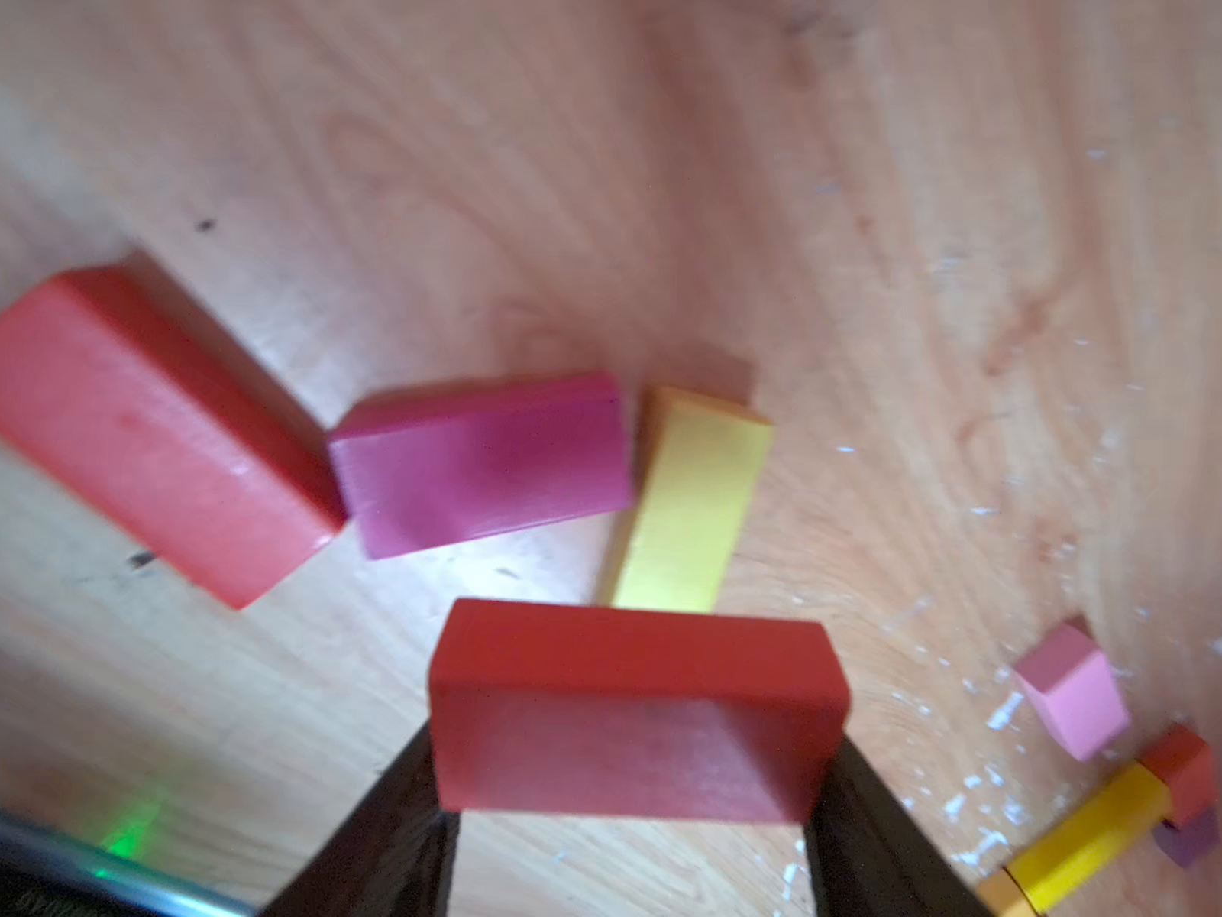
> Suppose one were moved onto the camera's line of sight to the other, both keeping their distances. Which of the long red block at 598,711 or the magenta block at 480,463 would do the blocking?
the long red block
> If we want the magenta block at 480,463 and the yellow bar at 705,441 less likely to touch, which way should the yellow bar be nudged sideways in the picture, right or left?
right
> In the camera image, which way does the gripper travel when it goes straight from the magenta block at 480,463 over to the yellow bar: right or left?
right
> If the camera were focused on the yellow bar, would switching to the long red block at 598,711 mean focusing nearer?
yes
